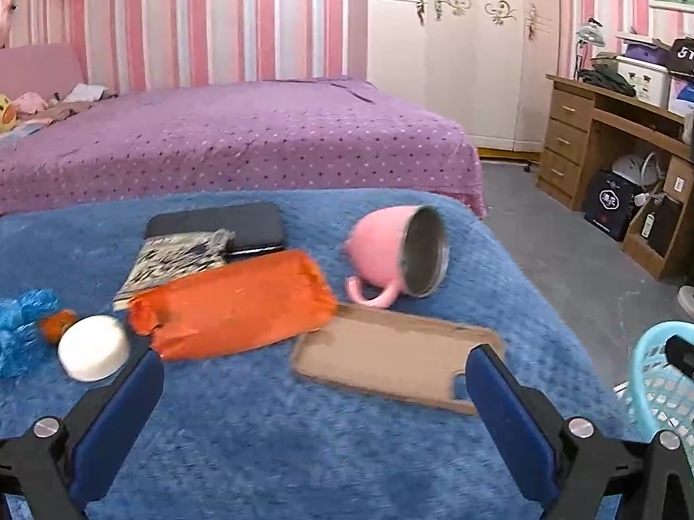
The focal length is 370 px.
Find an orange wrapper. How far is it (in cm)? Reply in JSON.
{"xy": [235, 310], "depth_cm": 26.2}
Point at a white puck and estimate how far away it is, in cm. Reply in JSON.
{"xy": [95, 349], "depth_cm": 23.6}
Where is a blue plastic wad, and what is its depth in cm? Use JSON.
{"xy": [9, 325], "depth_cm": 21.4}
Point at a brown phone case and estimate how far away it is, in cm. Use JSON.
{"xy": [397, 355], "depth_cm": 25.4}
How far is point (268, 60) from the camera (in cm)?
259.0
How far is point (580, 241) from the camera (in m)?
1.432
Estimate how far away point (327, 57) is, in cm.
261.8
